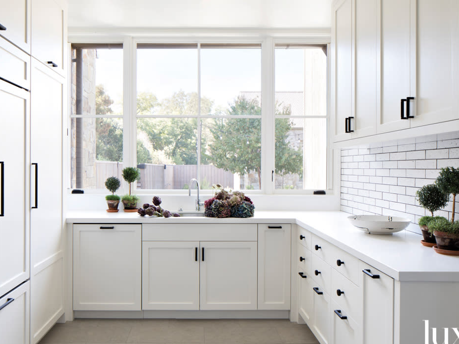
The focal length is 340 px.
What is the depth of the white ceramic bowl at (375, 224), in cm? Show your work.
Opposite edges: (347, 218), (410, 221)
Actual span ≈ 37.7 cm
Span in pixels = √((410 − 347)² + (221 − 218)²) = 63 px
Depth = focal length × actual span ÷ span in pixels = 340 × 37.7 ÷ 63 = 203.5 cm
